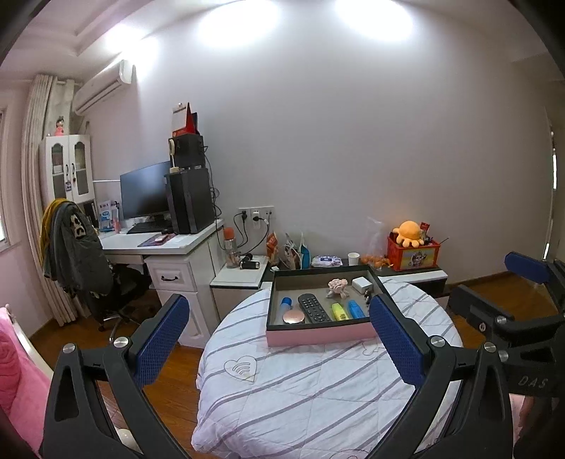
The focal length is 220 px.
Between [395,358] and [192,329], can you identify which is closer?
[395,358]

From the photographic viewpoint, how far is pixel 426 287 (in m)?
1.070

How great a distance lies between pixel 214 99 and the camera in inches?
49.73

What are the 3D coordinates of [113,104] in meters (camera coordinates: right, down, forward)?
(-1.532, -1.198, 1.331)

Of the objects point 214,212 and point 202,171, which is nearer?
point 202,171

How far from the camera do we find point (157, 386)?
880mm

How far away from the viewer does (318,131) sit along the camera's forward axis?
1246 mm

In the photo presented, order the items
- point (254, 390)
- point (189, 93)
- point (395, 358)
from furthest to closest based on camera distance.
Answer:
point (189, 93)
point (254, 390)
point (395, 358)

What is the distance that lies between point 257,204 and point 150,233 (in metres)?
0.766

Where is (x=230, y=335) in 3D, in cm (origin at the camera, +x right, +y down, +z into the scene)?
(-10.5, 23.1, 44.2)

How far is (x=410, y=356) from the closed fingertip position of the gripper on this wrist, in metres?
0.087

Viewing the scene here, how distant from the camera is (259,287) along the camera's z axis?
119.5 centimetres

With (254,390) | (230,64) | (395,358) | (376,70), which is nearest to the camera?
(395,358)

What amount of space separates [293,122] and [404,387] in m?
1.388

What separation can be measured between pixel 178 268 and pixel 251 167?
777 millimetres

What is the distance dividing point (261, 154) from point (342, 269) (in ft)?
3.272

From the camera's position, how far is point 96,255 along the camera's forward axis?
0.901 meters

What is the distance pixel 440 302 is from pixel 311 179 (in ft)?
3.864

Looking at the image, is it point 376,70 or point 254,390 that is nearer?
point 254,390

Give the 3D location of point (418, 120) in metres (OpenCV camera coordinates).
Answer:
(0.961, -0.762, 1.106)

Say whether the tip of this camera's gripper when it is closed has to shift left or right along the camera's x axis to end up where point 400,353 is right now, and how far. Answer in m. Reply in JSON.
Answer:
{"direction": "right", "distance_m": 0.053}

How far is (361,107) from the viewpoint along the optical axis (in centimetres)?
115.5

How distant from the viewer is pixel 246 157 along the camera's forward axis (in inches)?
53.42

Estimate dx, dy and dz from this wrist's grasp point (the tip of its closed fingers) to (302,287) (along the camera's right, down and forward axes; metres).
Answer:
(0.073, 0.123, 0.478)

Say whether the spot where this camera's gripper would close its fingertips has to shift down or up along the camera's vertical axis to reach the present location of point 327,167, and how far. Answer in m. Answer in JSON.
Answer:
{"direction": "up", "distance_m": 0.440}

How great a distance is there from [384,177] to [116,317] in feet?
7.585

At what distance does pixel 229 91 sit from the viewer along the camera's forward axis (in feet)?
4.054
